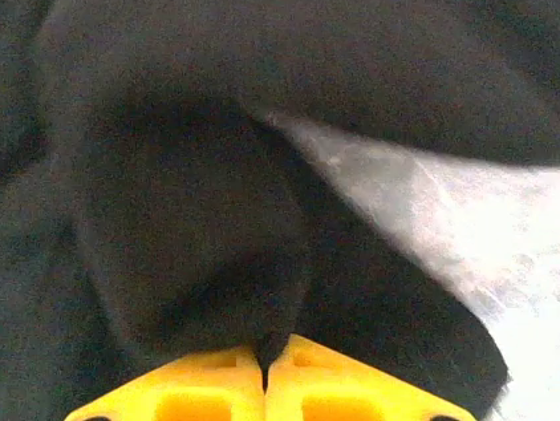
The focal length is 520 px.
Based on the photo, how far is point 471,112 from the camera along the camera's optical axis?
4.39 inches

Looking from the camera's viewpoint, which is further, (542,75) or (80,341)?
(80,341)

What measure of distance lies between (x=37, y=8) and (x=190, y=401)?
0.097 metres

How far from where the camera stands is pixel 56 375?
0.134m

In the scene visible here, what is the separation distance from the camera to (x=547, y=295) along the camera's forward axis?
0.131 m

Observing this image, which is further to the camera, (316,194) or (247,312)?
(316,194)

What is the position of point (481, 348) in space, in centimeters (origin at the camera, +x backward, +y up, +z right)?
(-13.1, -3.4, 4.9)

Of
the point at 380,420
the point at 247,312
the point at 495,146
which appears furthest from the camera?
the point at 495,146

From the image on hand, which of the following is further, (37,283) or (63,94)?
(37,283)

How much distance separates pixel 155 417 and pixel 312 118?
0.072 m

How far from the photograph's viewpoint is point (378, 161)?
125mm

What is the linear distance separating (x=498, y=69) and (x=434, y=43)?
16mm

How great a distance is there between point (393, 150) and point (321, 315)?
4.3 centimetres

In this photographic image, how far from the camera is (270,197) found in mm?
111

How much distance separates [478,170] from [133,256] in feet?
0.267

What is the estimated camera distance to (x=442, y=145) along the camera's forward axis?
0.392 ft

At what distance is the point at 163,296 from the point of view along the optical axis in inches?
4.01

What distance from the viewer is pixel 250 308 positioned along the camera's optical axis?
96mm

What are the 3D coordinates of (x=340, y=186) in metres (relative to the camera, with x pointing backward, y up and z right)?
(-0.127, 0.006, 0.015)

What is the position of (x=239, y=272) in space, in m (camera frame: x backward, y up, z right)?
(-0.105, -0.012, -0.008)

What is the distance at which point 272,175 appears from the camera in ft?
0.375

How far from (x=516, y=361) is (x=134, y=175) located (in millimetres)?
105

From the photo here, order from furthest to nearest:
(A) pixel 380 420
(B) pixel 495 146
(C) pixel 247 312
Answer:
(B) pixel 495 146 → (C) pixel 247 312 → (A) pixel 380 420
